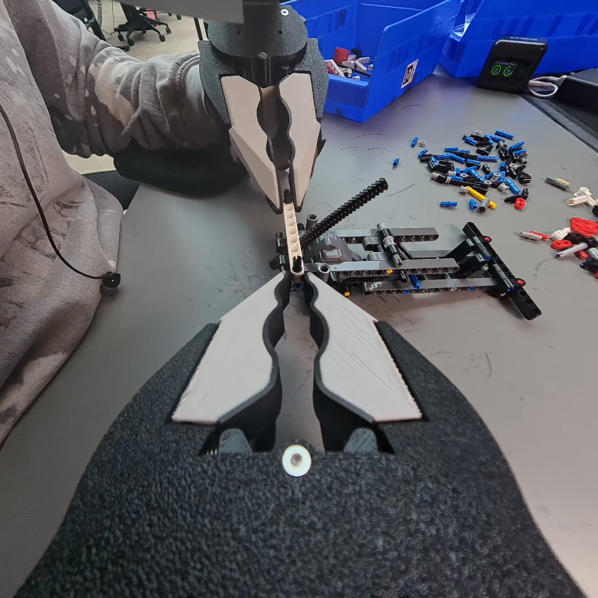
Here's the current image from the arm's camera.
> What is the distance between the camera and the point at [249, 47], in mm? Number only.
179
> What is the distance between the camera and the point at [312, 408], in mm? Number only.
164
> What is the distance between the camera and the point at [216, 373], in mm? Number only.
75
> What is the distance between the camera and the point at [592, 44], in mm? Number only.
431
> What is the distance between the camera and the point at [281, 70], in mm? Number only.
189
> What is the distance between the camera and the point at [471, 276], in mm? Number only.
211
